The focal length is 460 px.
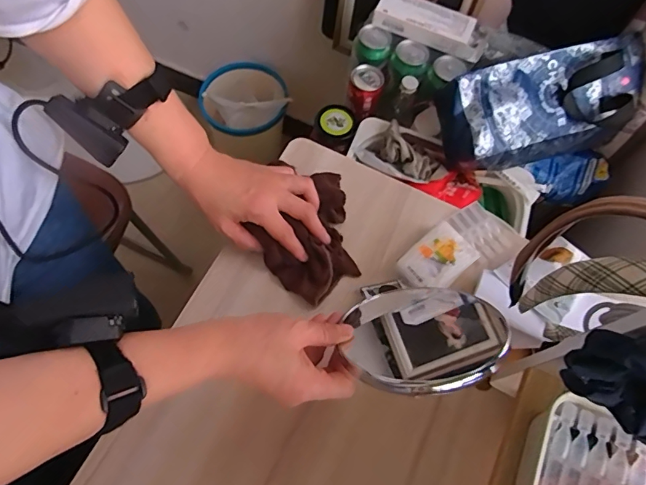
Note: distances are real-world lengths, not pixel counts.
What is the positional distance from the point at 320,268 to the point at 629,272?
274 millimetres

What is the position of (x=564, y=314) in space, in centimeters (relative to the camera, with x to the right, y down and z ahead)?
(24.1, 7.1, 45.5)

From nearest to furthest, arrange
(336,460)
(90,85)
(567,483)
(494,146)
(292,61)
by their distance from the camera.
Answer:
(567,483) → (90,85) → (336,460) → (494,146) → (292,61)

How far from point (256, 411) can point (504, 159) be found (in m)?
0.51

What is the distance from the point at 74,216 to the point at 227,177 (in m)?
0.23

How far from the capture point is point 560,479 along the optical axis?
31.0cm

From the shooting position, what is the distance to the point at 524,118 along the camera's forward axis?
2.184 feet

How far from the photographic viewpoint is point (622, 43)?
26.66 inches

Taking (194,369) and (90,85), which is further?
(90,85)

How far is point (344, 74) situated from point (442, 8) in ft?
1.05

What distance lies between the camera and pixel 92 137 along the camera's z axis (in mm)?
414

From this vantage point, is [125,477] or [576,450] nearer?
[576,450]

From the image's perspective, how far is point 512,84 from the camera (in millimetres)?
658

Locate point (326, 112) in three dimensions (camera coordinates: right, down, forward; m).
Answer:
(0.007, -0.213, 0.752)

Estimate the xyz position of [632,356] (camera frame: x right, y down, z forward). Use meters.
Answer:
(0.170, 0.062, 0.250)

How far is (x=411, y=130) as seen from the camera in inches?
30.64

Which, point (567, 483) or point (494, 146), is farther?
point (494, 146)

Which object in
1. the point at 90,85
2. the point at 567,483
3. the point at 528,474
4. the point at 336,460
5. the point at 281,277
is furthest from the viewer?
the point at 281,277

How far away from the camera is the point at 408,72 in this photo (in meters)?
0.74

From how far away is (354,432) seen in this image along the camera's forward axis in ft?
1.43

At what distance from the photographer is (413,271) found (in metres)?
0.48

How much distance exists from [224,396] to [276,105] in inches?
36.24

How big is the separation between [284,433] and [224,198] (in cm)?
22.7
